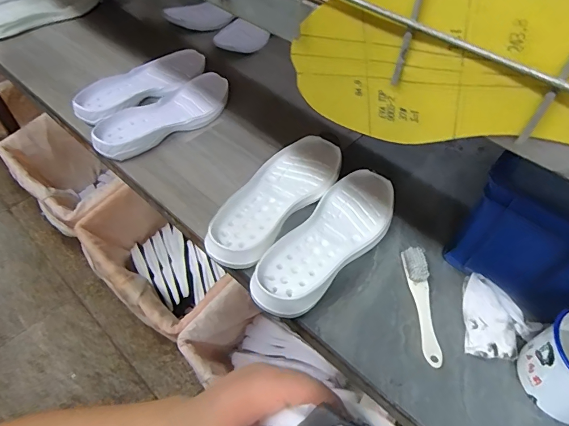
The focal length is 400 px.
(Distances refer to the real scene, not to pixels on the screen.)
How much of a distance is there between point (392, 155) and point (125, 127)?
1.682 ft

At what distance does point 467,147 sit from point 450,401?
18.74 inches

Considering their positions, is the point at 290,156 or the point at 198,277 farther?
the point at 198,277

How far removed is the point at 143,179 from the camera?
2.180 feet

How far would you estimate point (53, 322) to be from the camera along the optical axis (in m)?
1.530

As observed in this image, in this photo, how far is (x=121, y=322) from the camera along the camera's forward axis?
5.032ft

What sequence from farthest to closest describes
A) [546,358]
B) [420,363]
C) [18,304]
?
[18,304] → [420,363] → [546,358]

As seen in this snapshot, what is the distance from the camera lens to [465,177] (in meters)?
0.748

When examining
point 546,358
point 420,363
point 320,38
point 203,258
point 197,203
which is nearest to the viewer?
point 320,38

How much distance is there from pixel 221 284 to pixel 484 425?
684 mm

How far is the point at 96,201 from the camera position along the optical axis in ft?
3.888

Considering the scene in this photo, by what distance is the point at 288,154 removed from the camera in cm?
67.8

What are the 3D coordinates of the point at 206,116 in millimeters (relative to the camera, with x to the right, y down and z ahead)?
(-150, -184, 756)

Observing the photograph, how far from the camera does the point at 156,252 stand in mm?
1341

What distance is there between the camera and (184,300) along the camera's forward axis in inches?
47.34

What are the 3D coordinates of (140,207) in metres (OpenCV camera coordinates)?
(-0.440, -0.017, 1.215)

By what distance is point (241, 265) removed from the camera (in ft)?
1.761

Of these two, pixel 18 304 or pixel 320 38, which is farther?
pixel 18 304

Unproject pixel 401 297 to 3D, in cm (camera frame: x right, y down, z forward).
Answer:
(15.9, 11.5, 53.7)

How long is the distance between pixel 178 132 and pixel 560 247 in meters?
0.609

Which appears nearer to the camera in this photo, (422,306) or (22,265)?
(422,306)

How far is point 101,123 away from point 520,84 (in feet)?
2.295
